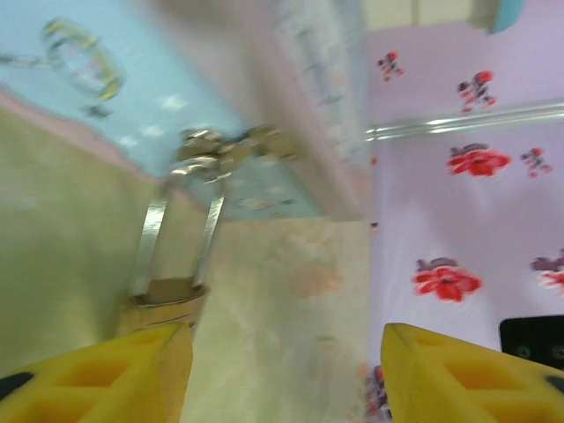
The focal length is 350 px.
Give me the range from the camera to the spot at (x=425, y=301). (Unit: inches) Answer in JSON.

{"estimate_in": 25.8}

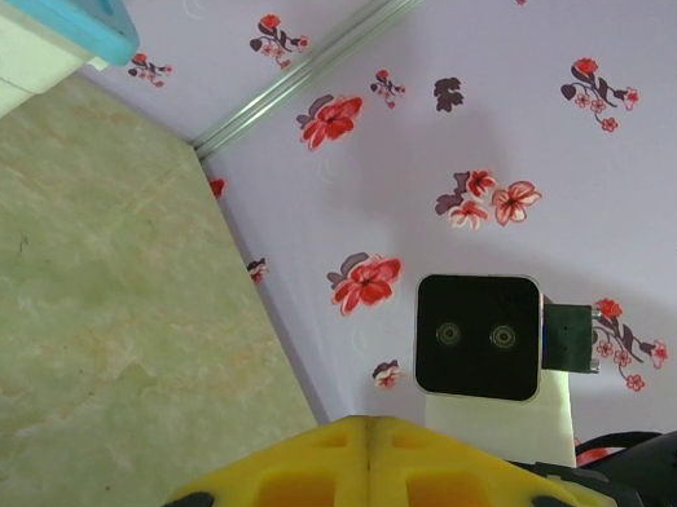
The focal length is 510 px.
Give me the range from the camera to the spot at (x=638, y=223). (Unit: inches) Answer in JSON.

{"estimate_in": 25.0}

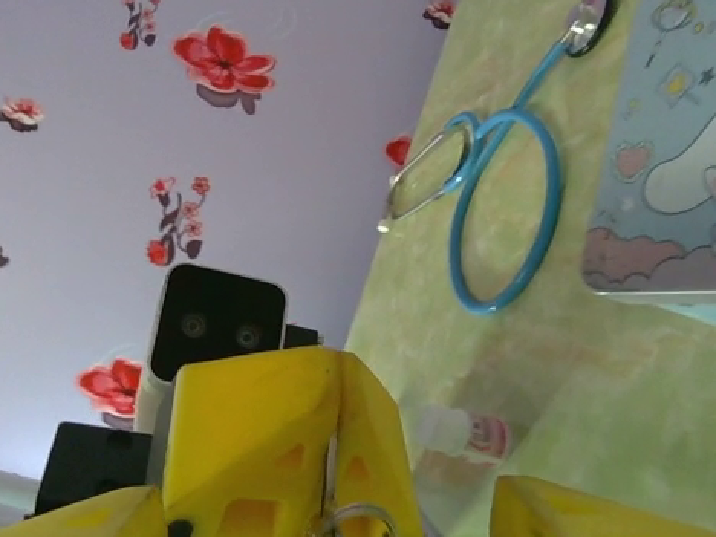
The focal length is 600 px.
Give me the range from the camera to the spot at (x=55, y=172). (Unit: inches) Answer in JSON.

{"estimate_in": 25.3}

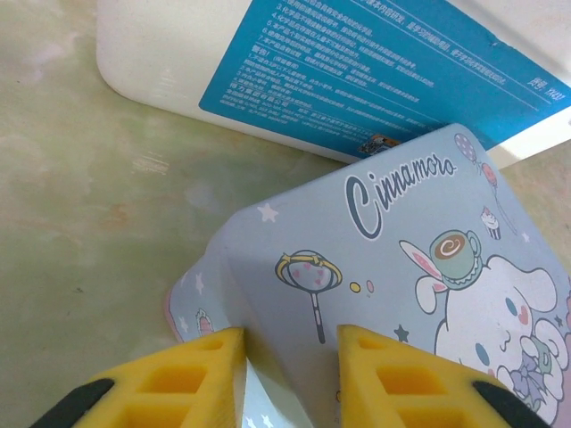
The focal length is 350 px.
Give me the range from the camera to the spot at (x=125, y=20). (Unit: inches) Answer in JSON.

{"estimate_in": 5.3}

